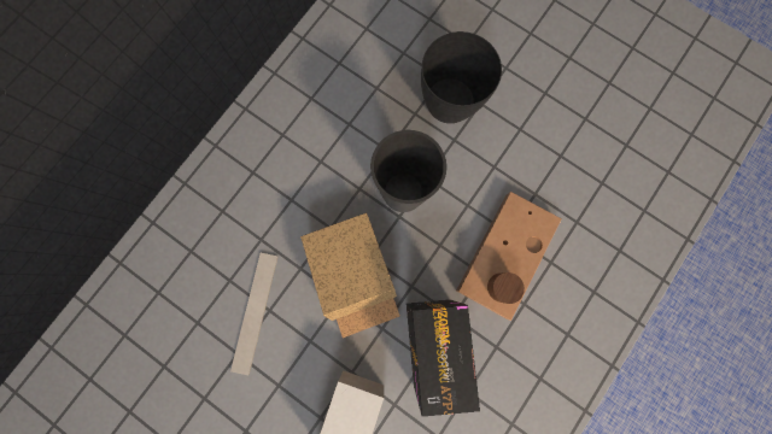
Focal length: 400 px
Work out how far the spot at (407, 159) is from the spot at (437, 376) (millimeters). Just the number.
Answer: 215
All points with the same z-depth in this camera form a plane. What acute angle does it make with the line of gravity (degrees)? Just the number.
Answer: 81
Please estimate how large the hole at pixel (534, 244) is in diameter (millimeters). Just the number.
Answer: 18
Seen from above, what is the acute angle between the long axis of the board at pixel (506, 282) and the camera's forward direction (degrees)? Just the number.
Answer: 29
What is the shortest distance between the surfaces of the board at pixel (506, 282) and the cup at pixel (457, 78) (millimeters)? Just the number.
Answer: 96
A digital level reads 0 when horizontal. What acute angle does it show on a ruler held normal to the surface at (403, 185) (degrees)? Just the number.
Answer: 90
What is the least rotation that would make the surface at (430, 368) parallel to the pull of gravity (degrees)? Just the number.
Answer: 90
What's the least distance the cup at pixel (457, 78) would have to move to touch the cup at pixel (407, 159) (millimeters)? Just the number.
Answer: 53
